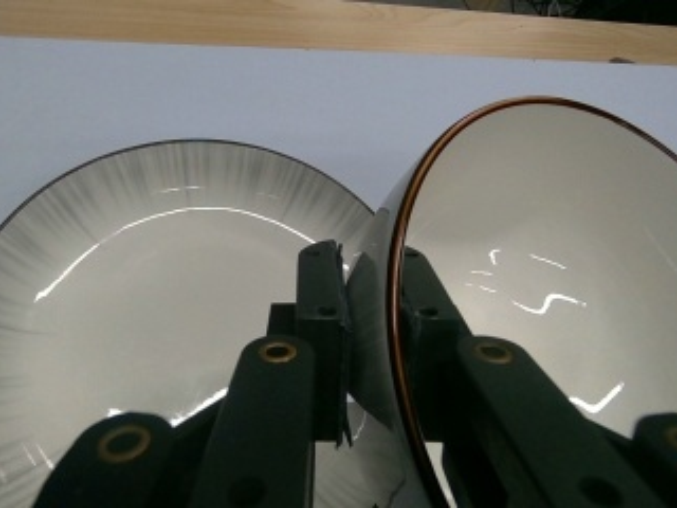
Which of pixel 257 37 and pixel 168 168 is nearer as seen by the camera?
pixel 168 168

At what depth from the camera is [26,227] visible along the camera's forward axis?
0.187 meters

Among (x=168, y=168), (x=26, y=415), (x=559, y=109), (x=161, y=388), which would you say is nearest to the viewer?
(x=559, y=109)

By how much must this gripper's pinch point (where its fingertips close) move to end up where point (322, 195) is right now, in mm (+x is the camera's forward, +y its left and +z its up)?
(116, 11, 37)

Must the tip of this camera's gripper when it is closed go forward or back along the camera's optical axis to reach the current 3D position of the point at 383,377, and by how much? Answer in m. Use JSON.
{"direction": "back", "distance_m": 0.040}

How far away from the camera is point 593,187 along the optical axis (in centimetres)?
11.4

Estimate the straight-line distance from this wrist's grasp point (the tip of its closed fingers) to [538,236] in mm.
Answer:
58

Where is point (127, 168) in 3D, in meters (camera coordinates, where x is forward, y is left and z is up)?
(0.206, 0.098, 0.040)

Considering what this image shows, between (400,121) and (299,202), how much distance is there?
0.116 m

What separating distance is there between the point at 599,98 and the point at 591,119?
0.324 metres

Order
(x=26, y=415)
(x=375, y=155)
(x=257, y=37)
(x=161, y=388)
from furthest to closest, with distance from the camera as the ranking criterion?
(x=257, y=37) > (x=375, y=155) > (x=161, y=388) > (x=26, y=415)

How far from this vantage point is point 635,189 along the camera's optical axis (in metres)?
0.109

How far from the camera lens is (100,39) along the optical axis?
12.40 inches

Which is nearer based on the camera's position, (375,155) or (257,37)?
(375,155)

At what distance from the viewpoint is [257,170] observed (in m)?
0.226

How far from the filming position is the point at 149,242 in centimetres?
21.2

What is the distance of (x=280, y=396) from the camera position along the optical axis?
61mm

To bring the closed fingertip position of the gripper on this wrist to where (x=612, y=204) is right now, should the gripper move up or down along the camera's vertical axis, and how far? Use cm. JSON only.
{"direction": "up", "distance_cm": 2.0}

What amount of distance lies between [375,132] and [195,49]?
0.437 ft

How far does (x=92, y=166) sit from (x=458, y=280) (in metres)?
0.166

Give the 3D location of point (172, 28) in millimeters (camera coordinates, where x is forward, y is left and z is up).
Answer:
(336, 125, 169)

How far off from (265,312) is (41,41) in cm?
23.0

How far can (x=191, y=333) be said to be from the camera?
20.3cm

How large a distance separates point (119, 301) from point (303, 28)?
0.273m

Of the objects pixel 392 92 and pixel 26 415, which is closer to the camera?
pixel 26 415

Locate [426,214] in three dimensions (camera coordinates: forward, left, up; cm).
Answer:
(13.3, -2.5, 1.1)

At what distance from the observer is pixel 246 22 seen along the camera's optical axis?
0.357 meters
